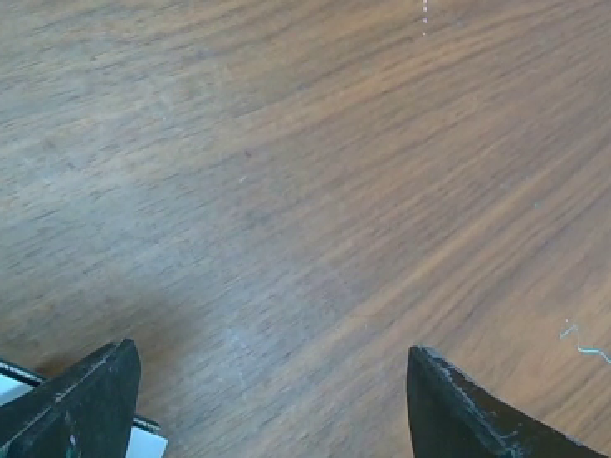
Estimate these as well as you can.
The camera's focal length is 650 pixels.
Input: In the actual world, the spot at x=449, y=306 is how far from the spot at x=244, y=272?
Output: 8.7 centimetres
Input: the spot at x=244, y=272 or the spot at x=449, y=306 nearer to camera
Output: the spot at x=244, y=272
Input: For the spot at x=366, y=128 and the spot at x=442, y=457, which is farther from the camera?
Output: the spot at x=366, y=128
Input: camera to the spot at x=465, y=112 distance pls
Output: 25.9 centimetres
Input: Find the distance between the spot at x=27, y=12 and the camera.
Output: 17.4 centimetres
